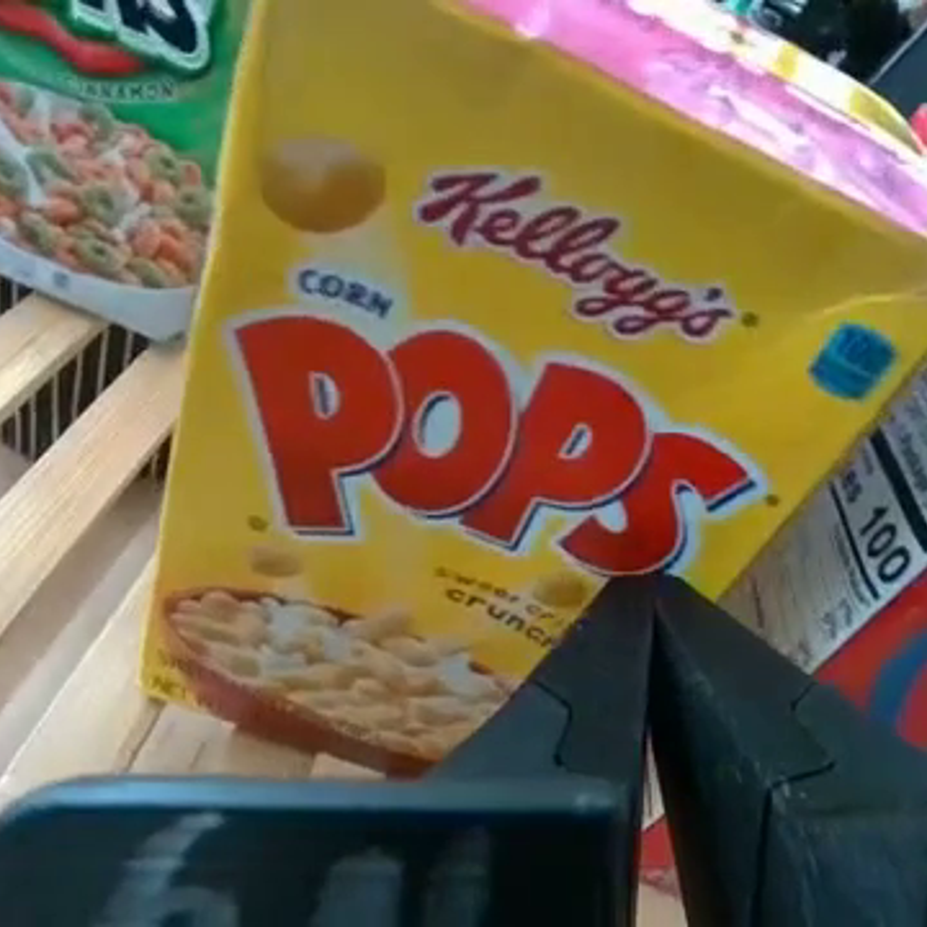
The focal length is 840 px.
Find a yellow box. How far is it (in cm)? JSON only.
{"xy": [603, 258], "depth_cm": 8.2}
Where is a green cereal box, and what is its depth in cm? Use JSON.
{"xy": [32, 106], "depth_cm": 16.0}
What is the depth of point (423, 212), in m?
0.080
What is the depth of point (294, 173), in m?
0.079
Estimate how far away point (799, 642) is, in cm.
11.3
